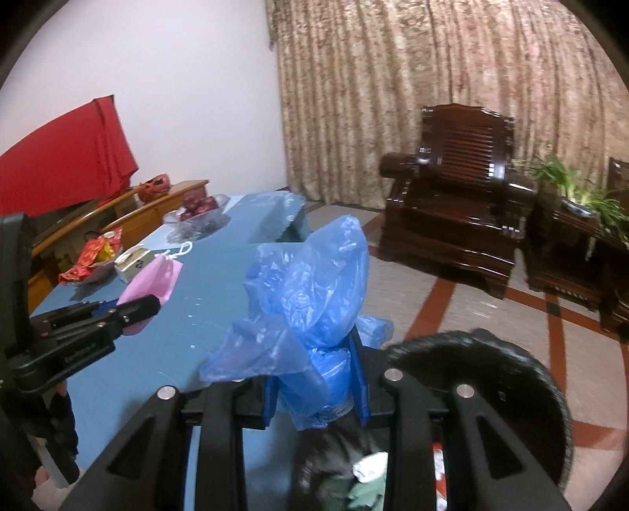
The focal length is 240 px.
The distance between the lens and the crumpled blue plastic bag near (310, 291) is 4.1 inches.
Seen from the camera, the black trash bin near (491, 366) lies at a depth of 9.4 inches.
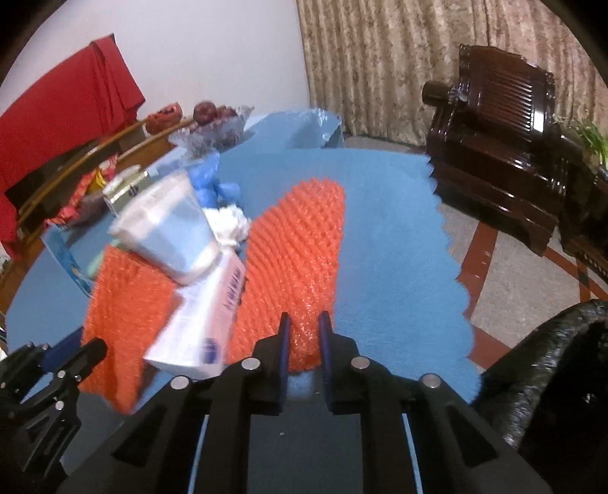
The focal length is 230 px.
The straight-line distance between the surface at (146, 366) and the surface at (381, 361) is 7.7 inches.
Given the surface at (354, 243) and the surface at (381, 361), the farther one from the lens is the surface at (354, 243).
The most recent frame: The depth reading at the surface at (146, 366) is 6.1 inches.
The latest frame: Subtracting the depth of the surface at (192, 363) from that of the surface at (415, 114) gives 55.2 inches.
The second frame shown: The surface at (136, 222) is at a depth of 5.2 inches.
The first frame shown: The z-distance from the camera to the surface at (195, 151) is 65.8 inches.
